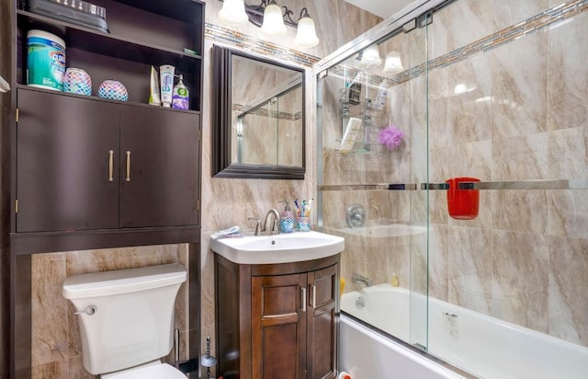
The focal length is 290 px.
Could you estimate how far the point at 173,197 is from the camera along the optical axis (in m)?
1.35

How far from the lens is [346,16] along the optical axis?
2.29 metres

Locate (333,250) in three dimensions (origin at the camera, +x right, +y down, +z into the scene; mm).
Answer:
(214, 327, 1537)

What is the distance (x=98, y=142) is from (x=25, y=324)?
0.84 metres

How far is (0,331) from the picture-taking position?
111cm

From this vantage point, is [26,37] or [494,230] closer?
[26,37]

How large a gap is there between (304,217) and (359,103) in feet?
2.99

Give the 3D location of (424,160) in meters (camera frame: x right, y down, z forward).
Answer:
(0.73, -0.16, 1.61)

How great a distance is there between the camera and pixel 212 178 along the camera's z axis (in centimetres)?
172

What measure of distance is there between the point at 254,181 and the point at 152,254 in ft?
2.36

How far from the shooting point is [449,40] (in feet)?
6.36

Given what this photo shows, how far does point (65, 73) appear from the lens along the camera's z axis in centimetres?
123

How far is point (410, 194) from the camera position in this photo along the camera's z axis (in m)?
1.71

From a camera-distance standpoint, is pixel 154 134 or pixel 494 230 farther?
pixel 494 230

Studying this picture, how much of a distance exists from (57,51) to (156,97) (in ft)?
1.29

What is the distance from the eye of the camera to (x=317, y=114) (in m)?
2.18

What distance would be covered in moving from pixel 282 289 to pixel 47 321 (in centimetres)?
107

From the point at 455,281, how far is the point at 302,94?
166 cm

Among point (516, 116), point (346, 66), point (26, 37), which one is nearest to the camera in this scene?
point (26, 37)

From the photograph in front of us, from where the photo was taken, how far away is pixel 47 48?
1154 millimetres

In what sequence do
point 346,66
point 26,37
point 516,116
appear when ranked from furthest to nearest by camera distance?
point 346,66, point 516,116, point 26,37

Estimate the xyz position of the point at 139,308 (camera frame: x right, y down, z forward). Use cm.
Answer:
(-70, 54, 130)

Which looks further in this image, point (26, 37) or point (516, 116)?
point (516, 116)
